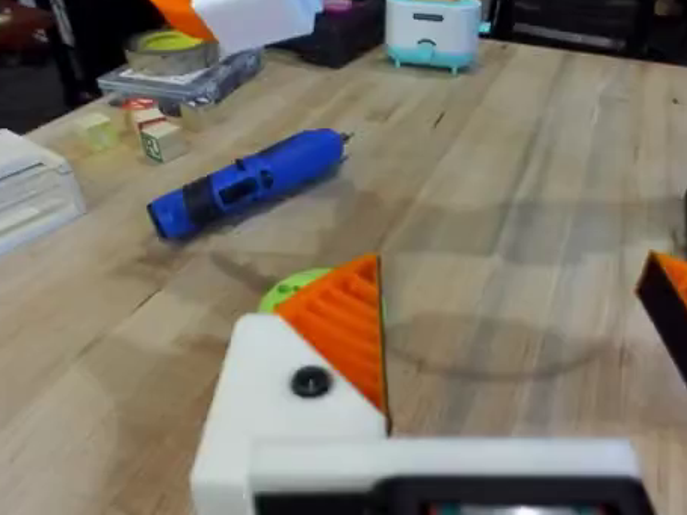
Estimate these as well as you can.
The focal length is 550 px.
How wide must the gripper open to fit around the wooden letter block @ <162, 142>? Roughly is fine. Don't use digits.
four centimetres
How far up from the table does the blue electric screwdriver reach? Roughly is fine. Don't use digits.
five centimetres
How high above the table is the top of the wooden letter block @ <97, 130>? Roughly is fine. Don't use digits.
three centimetres
